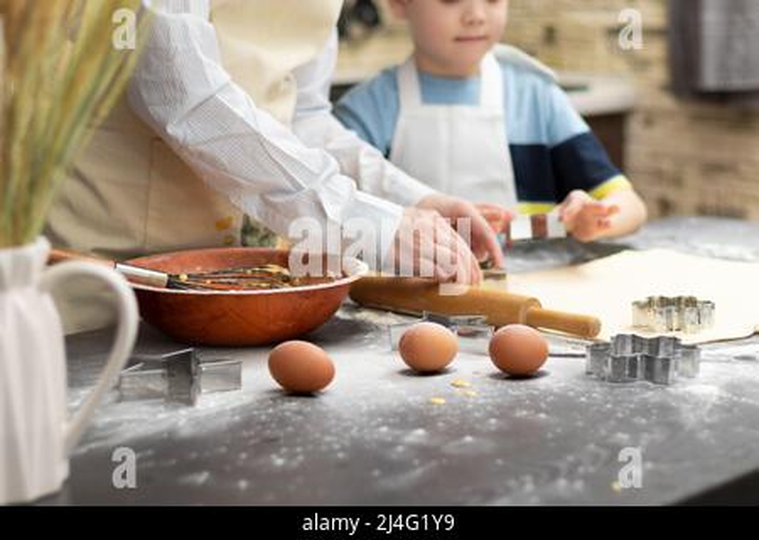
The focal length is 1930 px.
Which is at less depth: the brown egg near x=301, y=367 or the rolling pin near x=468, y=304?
the brown egg
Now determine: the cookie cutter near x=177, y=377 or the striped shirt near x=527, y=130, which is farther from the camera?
the striped shirt
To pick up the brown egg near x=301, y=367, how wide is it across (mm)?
around 42 mm
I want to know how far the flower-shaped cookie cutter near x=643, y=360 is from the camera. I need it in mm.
around 1675 mm
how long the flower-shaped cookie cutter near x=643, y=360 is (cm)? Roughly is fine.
around 10 cm
